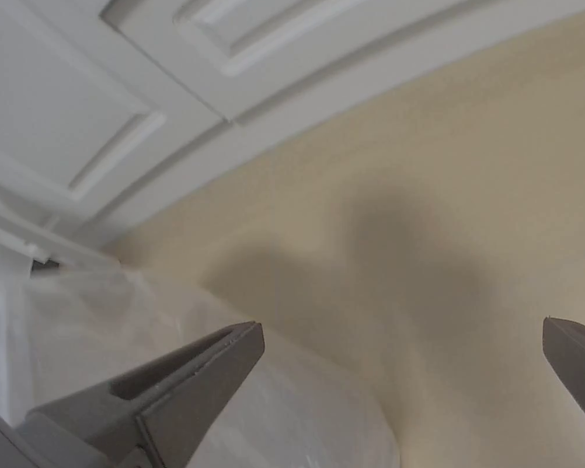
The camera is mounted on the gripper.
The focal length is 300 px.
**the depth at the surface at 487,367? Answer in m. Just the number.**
0.190

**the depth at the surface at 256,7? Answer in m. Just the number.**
0.231

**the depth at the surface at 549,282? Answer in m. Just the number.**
0.172

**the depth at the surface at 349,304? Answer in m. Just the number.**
0.282

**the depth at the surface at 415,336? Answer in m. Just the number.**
0.234

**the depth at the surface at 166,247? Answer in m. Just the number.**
0.523

